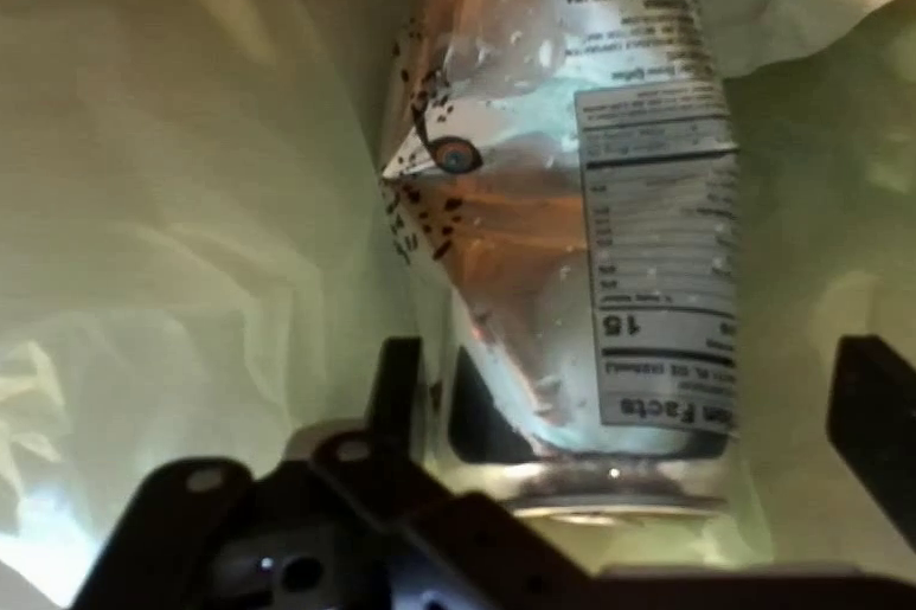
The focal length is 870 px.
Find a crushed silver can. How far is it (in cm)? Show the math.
Position in the image: (558, 145)
Edge pixels: (382, 177), (736, 177)
Apparent size = 736 − 382 = 354 px
Actual size ≈ 6.4 cm
Depth = focal length × actual size ÷ apparent size = 870 × 6.4 ÷ 354 = 15.7 cm
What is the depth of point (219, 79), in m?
0.169
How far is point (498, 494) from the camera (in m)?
0.145
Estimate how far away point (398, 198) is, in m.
0.161
